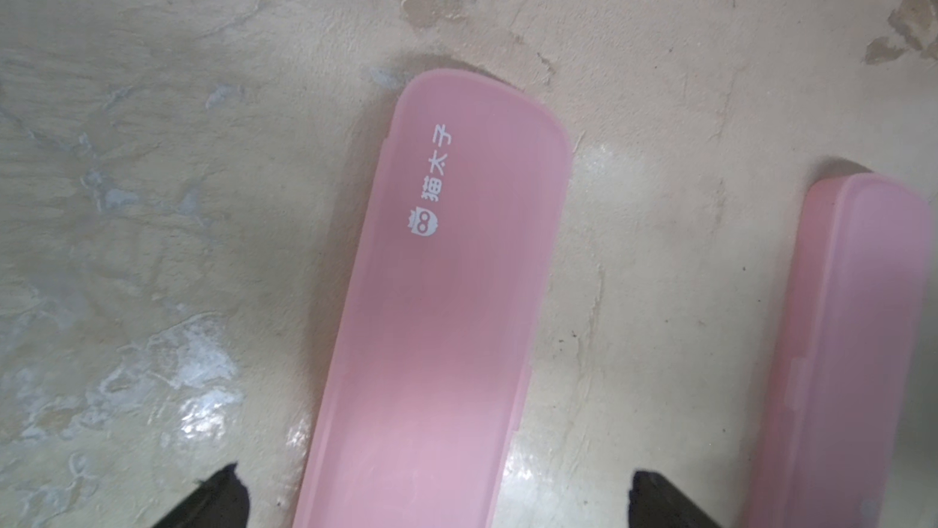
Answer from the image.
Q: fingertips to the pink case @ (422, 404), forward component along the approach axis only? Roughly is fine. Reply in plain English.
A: Projected onto the approach axis, the distance from the fingertips to the pink case @ (422, 404) comes to 2 inches.
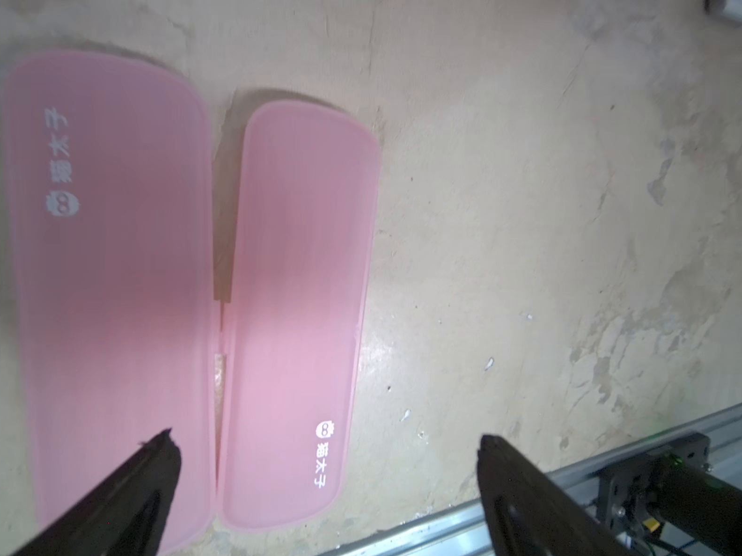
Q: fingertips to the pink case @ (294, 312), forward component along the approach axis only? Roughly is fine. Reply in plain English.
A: Projected onto the approach axis, the distance from the fingertips to the pink case @ (294, 312) comes to 3 inches.
